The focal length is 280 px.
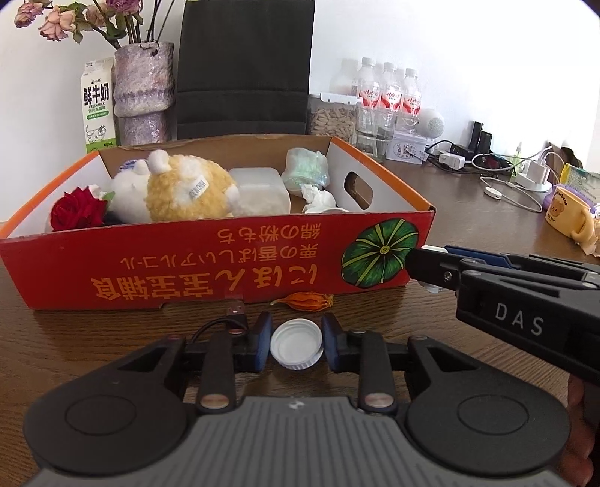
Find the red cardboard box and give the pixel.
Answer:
(210, 266)

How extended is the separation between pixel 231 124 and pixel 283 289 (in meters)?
0.428

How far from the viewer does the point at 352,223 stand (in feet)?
0.550

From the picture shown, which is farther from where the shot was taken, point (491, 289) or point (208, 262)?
point (208, 262)

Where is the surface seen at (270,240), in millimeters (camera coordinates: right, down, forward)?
(-16, -6, 162)

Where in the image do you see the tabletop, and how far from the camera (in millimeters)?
(75, 344), 142 millimeters

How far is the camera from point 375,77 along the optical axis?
553mm

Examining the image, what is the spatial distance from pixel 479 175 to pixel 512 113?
1.376 ft

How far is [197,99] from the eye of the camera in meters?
0.456

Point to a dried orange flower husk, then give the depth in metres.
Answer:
[308, 301], 0.188 metres

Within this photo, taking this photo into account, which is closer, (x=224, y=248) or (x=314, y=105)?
(x=224, y=248)

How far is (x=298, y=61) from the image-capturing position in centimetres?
44.2

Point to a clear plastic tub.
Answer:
[262,191]

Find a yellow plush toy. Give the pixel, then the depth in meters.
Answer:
(187, 191), 0.142 meters

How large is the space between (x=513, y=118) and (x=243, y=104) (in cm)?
91.9

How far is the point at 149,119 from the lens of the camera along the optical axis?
459 millimetres

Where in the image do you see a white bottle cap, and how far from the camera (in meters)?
[296,347], 0.132 meters

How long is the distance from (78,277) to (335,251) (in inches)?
6.87

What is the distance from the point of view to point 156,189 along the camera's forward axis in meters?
0.143

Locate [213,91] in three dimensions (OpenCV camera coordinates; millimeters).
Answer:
(-159, -303, 455)

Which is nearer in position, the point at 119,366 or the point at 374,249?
the point at 119,366

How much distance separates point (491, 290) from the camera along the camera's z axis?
83 mm

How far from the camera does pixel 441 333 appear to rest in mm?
181
